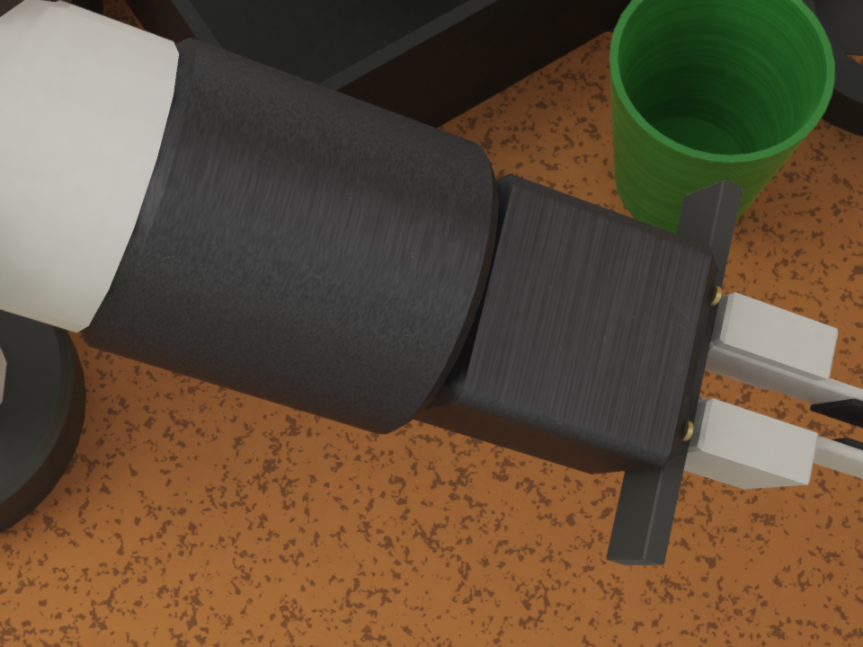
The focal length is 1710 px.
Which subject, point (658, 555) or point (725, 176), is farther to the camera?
point (725, 176)

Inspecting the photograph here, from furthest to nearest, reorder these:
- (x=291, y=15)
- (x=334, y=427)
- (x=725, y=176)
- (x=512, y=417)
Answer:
(x=291, y=15) → (x=334, y=427) → (x=725, y=176) → (x=512, y=417)

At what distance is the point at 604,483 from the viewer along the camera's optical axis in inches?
25.85

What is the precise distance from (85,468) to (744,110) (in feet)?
0.98

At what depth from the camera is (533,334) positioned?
38.8 centimetres

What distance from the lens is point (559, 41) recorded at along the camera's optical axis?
2.341ft

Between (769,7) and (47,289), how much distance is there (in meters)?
0.37

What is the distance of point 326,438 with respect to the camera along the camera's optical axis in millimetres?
662

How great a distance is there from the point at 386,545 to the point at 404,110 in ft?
0.57

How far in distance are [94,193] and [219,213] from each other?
0.083 feet

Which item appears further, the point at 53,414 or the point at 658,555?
the point at 53,414

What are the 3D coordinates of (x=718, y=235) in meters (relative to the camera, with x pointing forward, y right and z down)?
(0.423, 0.071, -0.022)

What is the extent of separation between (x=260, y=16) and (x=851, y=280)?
0.27 meters

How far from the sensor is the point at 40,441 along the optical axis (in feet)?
2.04

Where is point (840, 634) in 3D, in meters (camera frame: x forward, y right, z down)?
(0.636, 0.152, 0.116)

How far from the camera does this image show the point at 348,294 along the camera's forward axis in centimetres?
36.1

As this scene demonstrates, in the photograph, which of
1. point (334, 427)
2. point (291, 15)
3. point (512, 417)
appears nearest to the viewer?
point (512, 417)

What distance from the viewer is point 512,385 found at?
0.38 meters

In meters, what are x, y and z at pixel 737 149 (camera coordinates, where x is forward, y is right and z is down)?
(0.708, 0.127, -0.072)

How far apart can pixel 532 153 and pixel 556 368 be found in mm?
332

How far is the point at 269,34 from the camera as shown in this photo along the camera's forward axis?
726mm

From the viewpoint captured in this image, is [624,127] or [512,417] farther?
[624,127]

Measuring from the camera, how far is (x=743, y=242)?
2.285 ft
